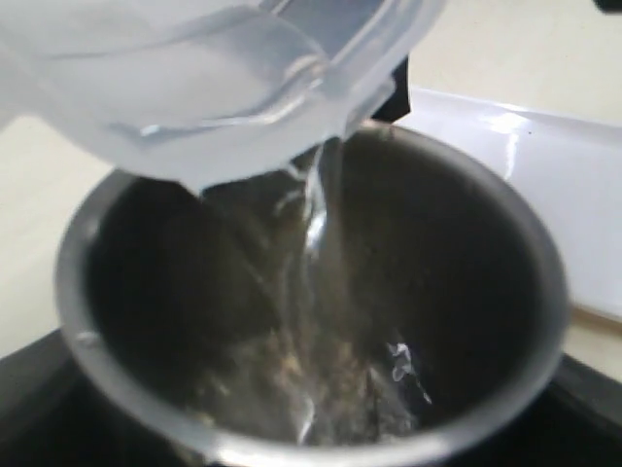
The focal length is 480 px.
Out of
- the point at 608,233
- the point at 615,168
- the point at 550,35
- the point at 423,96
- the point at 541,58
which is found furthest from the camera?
the point at 550,35

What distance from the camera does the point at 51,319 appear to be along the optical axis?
202mm

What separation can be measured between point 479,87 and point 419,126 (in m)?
0.104

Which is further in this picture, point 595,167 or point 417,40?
point 417,40

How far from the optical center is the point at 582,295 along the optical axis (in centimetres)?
21.0

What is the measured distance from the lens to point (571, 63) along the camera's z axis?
45.3 centimetres

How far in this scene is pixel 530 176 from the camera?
0.951 feet

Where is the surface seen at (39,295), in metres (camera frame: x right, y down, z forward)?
(-0.119, 0.037, 0.214)

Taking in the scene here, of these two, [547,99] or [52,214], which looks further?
[547,99]

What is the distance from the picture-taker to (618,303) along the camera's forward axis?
0.677 feet

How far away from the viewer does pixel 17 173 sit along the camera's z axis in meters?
0.303

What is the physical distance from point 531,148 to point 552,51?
0.230 meters

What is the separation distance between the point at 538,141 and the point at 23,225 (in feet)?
1.045

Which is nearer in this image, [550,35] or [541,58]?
[541,58]

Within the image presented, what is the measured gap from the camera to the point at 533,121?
344 mm

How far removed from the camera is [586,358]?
0.182 metres

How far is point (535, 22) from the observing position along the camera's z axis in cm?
57.4

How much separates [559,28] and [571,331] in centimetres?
47.8

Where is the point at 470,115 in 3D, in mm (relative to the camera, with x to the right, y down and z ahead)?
(120, -71, 355)

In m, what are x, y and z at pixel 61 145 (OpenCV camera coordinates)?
(-0.171, -0.046, 0.334)

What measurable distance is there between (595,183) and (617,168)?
0.025 meters

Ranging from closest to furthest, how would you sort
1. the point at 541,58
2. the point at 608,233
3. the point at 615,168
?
the point at 608,233 < the point at 615,168 < the point at 541,58

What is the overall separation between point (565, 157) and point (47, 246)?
306 millimetres
